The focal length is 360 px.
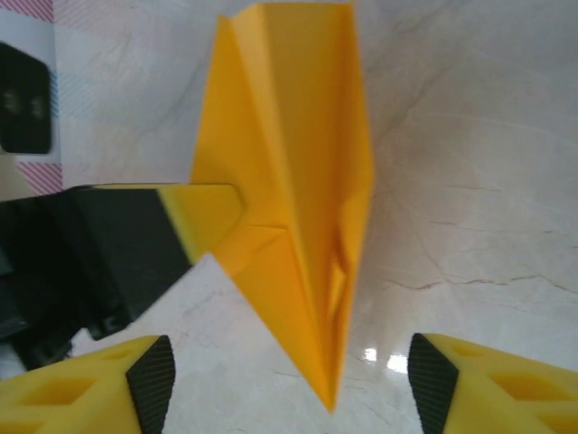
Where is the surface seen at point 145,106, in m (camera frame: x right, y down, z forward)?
(-0.147, -0.119, 0.374)

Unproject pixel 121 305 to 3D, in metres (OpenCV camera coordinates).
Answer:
(-0.068, 0.036, 0.146)

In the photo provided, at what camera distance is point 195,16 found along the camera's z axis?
0.976 feet

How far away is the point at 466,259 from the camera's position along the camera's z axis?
15.6cm

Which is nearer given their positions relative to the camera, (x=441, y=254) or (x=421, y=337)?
(x=421, y=337)

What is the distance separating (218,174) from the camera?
16.7cm

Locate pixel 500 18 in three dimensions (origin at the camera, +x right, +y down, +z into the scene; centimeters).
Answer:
(8.7, -8.0, 14.2)

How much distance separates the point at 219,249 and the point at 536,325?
0.457 feet

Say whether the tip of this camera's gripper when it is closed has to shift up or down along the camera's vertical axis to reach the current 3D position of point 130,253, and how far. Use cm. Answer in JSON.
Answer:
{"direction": "up", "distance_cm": 2.1}

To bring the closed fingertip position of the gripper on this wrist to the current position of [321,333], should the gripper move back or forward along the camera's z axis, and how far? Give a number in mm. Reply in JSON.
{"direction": "forward", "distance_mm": 55}

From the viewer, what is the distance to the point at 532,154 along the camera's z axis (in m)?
0.14

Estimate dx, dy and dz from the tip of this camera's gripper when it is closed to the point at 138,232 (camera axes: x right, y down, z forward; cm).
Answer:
(-6.0, -2.9, 4.9)

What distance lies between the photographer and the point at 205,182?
0.17m

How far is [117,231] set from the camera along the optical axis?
5.53 inches

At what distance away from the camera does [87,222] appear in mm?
139

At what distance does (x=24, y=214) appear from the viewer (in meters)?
0.13

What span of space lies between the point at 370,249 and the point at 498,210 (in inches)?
2.56

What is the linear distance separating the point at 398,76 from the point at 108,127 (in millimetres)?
400

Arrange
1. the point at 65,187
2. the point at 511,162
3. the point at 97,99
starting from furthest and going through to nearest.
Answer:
the point at 65,187 → the point at 97,99 → the point at 511,162

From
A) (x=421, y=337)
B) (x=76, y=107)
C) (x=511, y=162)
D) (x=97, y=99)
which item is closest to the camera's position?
(x=421, y=337)

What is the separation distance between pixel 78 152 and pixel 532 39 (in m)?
0.60

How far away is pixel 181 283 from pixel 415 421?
237mm

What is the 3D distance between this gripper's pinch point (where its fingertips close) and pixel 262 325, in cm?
17.2

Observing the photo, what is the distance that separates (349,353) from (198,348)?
17.4 cm

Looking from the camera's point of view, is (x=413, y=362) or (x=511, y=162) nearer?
(x=413, y=362)

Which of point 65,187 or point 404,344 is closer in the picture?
point 404,344

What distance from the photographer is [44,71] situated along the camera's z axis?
16.2 centimetres
